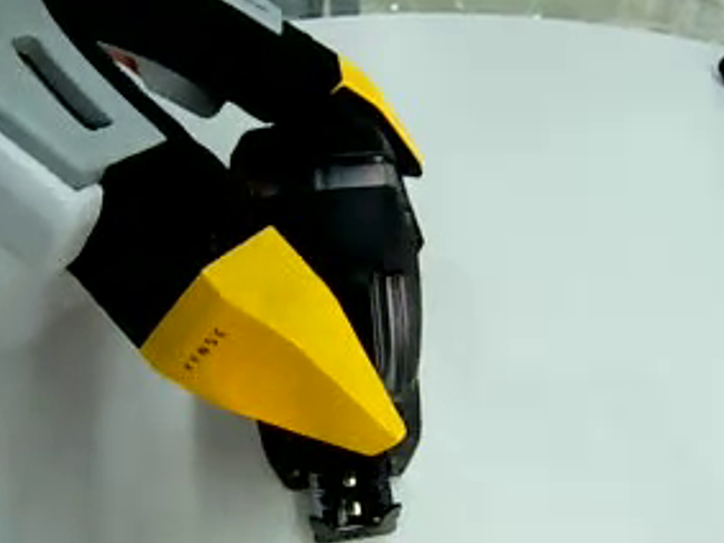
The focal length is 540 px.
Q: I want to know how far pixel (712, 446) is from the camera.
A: Roughly 16.0 cm.
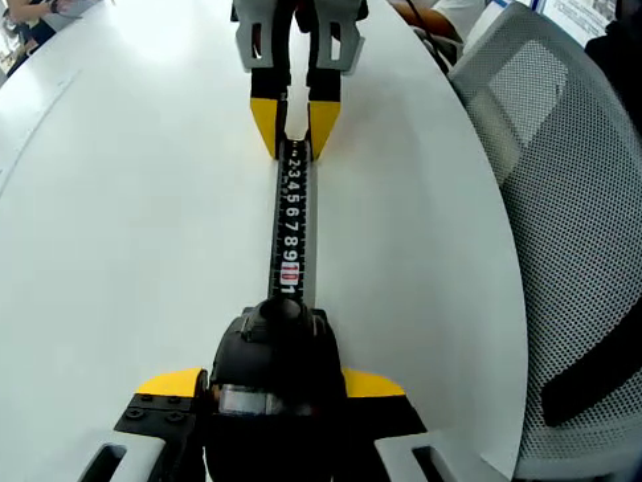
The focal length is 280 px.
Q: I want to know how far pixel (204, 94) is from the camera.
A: Roughly 24.7 cm.
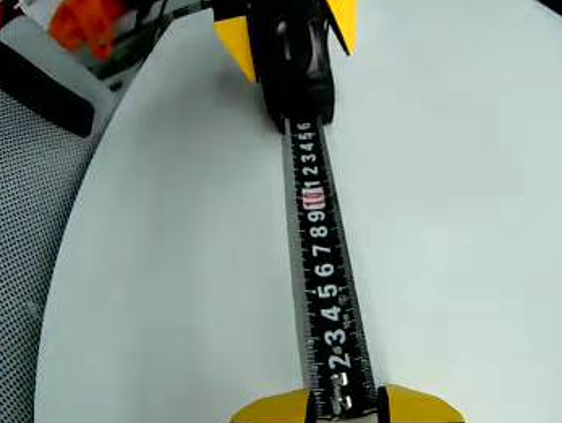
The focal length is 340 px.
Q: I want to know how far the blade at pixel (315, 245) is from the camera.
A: Roughly 15.3 cm.
